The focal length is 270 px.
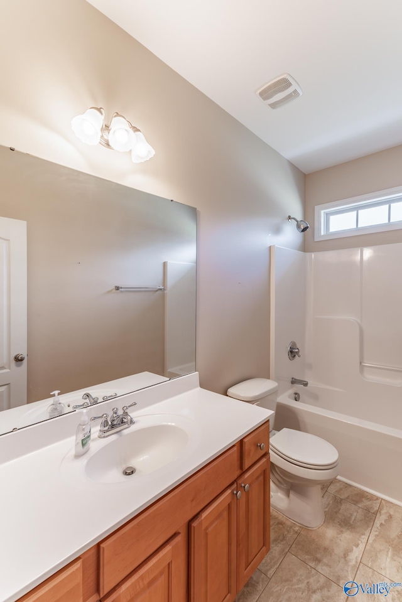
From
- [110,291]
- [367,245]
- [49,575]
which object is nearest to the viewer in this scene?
[49,575]

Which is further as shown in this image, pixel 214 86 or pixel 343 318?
pixel 343 318

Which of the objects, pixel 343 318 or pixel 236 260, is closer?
pixel 236 260

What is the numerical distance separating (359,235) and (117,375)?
8.44ft

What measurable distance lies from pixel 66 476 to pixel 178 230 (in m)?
1.24

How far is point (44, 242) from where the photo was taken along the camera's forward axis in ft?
3.50

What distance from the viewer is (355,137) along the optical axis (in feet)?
7.46

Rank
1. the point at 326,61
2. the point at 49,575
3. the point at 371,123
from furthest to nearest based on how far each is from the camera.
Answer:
the point at 371,123 → the point at 326,61 → the point at 49,575

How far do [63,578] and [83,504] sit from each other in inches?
6.0

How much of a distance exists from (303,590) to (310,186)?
3189mm

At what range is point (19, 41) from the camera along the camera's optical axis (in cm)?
102

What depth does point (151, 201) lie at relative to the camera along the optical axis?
1.46 m

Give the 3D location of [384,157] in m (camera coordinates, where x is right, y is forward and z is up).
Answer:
(1.68, 2.46, 1.31)

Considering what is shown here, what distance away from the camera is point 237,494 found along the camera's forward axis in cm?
109

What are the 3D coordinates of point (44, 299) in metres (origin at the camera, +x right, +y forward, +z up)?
(-0.62, 1.07, 0.00)

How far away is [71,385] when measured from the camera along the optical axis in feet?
3.76

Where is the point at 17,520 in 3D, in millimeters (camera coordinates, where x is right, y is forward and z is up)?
(-454, 667, -543)

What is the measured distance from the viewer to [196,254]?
5.56 ft

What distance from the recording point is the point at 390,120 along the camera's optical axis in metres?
2.05

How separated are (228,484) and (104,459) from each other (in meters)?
0.49

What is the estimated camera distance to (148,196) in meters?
1.44

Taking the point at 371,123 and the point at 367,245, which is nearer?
the point at 371,123

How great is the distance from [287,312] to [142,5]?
2272mm
